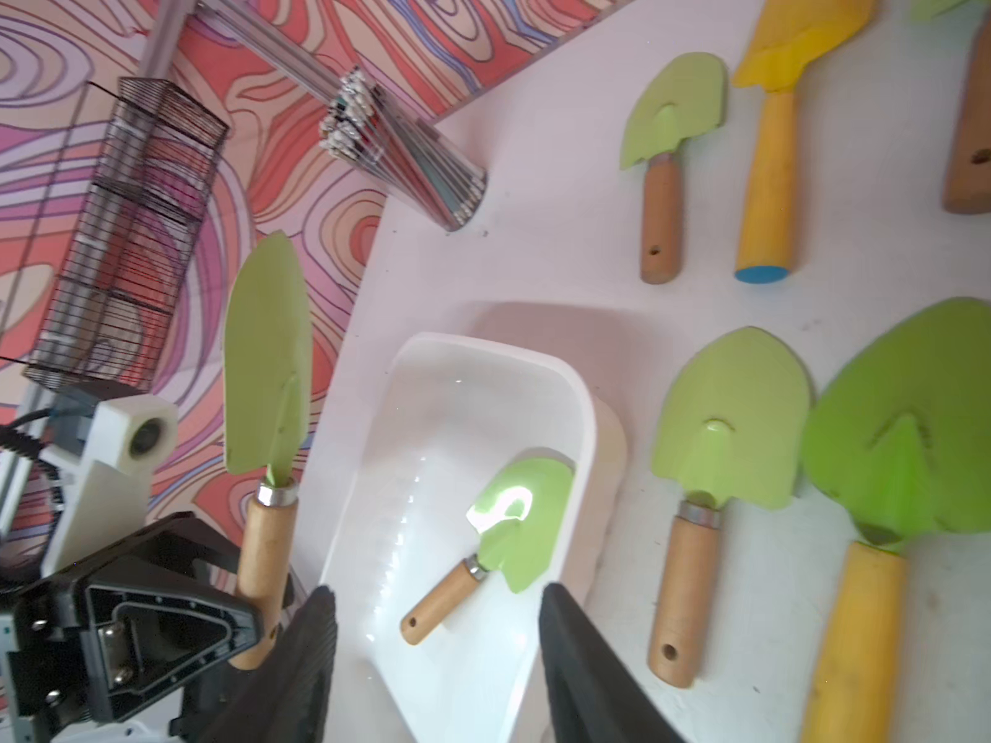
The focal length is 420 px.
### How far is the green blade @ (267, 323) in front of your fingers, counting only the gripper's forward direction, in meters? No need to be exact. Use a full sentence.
The approach-axis offset between the TCP and the green blade @ (267, 323) is 0.11 meters.

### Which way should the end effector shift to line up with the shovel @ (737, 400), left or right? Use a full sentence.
Compared with the jaws, the shovel @ (737, 400) is off to the right.

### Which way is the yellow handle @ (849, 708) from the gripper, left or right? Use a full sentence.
To bring the tool in line with the yellow handle @ (849, 708), nudge it right.

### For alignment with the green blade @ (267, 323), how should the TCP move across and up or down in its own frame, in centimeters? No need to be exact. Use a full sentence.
The alignment correction needed for the green blade @ (267, 323) in gripper coordinates is 8 centimeters to the left and 2 centimeters up.

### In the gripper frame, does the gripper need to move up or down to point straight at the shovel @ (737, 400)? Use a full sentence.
For pointing at the shovel @ (737, 400), the required vertical shift in gripper coordinates is down.

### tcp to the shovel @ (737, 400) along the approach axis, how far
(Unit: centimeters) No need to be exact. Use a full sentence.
Along the gripper's pointing direction, the shovel @ (737, 400) lies ahead of the fingertips by 14 centimeters.

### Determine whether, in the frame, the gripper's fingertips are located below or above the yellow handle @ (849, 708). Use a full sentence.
The gripper's fingertips appear above the yellow handle @ (849, 708) in the frame.

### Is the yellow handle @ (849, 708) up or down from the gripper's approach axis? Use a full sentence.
To aim directly at the yellow handle @ (849, 708), the end effector must shift, in its own frame, down.

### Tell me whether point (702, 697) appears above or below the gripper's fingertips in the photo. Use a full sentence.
In the photo, point (702, 697) is below the gripper's fingertips.

